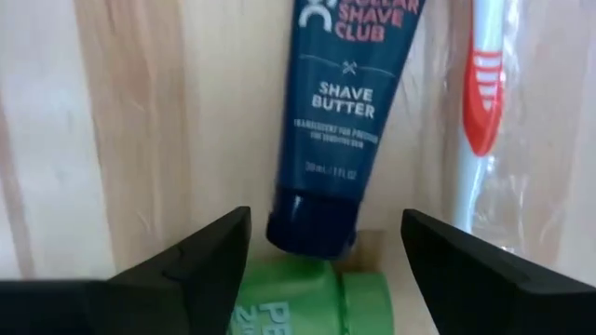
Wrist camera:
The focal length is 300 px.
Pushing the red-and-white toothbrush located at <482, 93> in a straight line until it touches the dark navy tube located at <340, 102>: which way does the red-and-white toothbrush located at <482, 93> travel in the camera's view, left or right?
left
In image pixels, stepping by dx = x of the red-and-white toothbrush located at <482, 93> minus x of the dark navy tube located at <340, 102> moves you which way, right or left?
right
